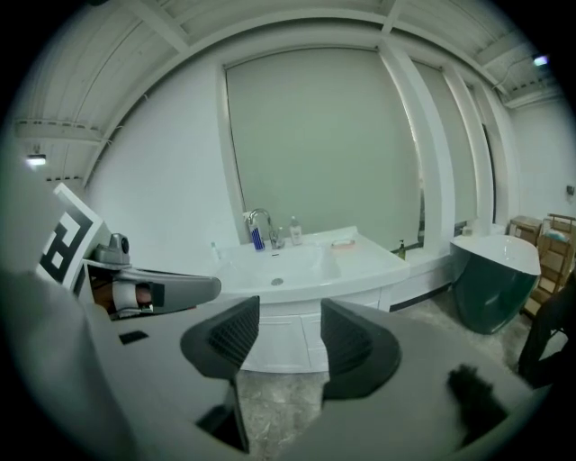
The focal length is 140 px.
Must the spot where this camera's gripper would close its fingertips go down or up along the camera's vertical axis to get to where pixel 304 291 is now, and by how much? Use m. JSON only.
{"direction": "down", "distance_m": 0.121}

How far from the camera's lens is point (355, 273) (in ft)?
1.338

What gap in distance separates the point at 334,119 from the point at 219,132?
850 mm

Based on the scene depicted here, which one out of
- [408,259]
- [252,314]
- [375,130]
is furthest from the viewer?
[408,259]

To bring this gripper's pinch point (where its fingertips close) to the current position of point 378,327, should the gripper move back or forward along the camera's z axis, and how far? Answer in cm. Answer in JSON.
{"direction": "back", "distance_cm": 5.1}

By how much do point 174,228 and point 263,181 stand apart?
82.7 centimetres

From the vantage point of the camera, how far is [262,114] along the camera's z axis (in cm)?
85.6

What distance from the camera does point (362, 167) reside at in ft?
2.960

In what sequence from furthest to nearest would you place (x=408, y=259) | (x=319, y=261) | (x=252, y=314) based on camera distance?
(x=408, y=259) > (x=319, y=261) > (x=252, y=314)

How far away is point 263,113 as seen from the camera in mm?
854

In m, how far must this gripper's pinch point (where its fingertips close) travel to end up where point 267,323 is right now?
0.472

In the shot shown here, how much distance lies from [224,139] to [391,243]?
157.8cm

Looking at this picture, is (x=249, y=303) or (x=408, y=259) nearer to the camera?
(x=249, y=303)

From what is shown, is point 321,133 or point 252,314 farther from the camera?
point 321,133

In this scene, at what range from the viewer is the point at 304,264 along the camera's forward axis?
29.23 inches

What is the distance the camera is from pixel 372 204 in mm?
955

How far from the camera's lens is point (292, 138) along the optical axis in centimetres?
88.7

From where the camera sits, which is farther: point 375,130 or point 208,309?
point 375,130

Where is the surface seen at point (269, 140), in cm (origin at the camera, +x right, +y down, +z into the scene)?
(-14.8, -67.4, 89.9)

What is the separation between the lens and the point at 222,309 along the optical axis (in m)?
0.081

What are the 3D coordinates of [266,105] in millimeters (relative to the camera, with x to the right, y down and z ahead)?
(-177, -989, 838)

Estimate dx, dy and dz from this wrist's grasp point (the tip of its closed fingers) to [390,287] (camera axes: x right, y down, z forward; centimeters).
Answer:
(34.9, 13.9, 27.3)

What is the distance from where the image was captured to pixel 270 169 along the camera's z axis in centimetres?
94.5

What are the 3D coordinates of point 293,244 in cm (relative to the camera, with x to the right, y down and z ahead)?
(2.7, 7.9, 79.4)

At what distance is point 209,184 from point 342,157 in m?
0.972

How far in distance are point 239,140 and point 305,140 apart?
19.90 inches

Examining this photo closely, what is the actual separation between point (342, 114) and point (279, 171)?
68.2 cm
